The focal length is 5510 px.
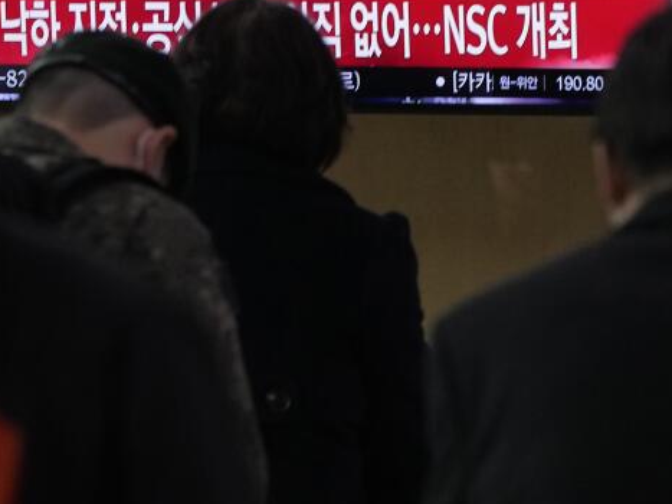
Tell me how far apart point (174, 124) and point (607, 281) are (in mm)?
1613

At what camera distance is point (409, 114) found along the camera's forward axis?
450 inches

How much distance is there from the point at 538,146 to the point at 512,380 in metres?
6.82

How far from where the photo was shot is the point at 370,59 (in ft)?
35.2

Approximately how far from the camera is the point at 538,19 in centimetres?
1060

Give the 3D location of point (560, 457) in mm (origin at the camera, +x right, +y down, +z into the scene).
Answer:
(193, 176, 4753)

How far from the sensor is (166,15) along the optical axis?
35.3 ft

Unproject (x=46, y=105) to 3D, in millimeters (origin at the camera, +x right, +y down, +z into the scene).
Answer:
(-332, -167, 6311)

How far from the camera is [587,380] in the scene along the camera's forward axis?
475 cm

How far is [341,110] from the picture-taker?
25.8 ft

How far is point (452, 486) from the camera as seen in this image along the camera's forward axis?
501 centimetres

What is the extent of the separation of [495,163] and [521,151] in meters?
0.07

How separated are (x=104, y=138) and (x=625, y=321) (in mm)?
1641

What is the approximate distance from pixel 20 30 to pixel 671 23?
5.92 meters

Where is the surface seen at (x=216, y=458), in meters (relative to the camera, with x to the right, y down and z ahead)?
(-0.08, 0.14, 3.64)

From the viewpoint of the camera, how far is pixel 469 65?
10.7 m

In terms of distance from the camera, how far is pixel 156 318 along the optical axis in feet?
12.1
